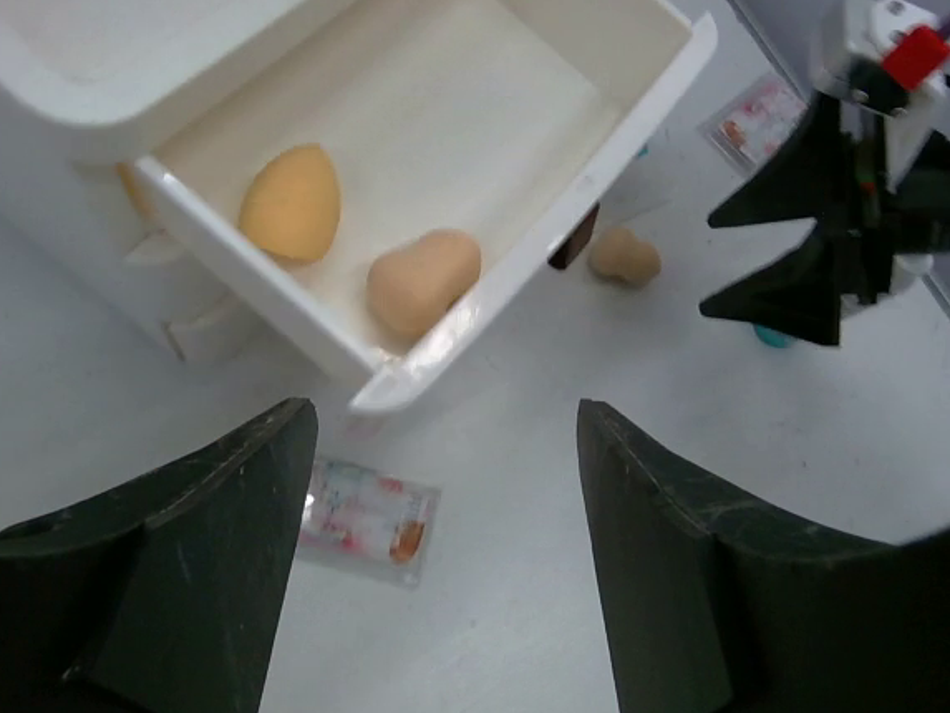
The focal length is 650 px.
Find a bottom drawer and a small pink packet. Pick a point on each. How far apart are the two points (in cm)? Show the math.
Bottom drawer: at (476, 98), depth ≈ 34.9 cm
Small pink packet: at (367, 521), depth ≈ 40.6 cm
Offset across the image ≈ 25.2 cm
Depth offset = 40.6 − 34.9 = 5.7 cm
Distance = √(offset across the image² + depth offset²) = √(25.2² + 5.7²) = 25.8 cm
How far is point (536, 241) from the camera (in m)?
0.256
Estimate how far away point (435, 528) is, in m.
0.427
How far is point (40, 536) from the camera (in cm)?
7.2
